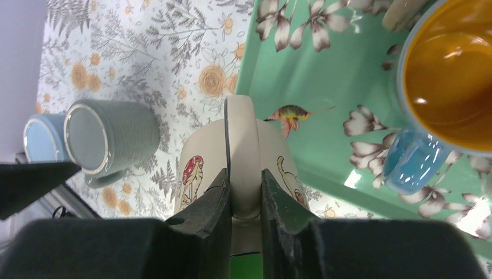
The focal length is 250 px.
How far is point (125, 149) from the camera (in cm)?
32.0
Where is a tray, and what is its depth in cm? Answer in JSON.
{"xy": [335, 74], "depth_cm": 25.2}
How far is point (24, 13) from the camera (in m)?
0.471
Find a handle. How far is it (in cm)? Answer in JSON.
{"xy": [417, 153], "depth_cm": 14.4}
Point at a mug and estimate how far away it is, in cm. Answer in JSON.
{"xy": [109, 127], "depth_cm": 29.9}
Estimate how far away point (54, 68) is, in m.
0.465
